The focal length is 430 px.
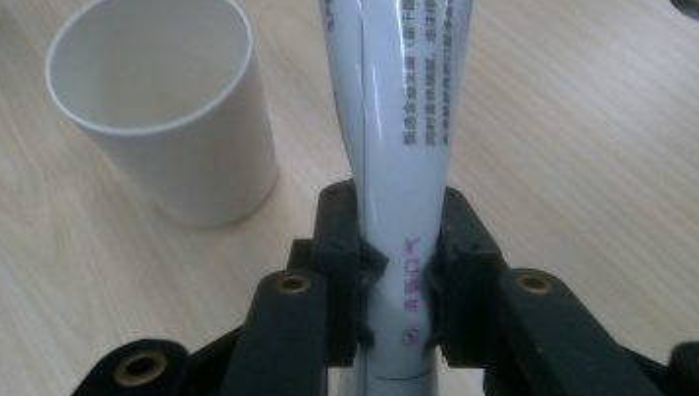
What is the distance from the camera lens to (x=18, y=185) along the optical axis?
24.2 cm

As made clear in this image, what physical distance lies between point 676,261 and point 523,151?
0.315 ft

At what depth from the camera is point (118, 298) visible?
0.22 meters

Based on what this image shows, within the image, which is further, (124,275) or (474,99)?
(474,99)

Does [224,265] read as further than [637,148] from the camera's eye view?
No

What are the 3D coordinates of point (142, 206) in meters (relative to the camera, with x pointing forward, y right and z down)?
(0.236, -0.115, 0.005)

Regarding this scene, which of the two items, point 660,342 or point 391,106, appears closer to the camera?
point 391,106

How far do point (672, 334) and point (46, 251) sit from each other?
0.32 m

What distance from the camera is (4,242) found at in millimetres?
228

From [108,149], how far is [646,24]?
0.35 metres

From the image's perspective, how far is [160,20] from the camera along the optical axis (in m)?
0.18

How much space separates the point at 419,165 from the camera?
7.5cm

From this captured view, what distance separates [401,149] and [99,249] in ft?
0.69

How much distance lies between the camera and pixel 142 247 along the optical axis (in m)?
0.23

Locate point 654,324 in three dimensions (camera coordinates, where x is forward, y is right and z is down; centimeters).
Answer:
(21.2, 15.1, 6.3)

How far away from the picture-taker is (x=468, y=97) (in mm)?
269

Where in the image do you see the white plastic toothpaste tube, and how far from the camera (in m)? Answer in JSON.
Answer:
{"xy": [401, 99], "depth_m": 0.073}

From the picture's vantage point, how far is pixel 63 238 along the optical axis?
229mm
